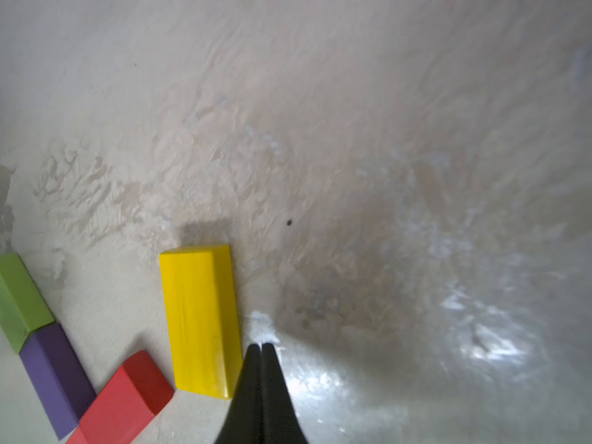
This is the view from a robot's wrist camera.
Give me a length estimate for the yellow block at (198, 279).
2.4 inches
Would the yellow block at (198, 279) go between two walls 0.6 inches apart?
no
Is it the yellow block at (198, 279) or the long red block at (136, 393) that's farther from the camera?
the long red block
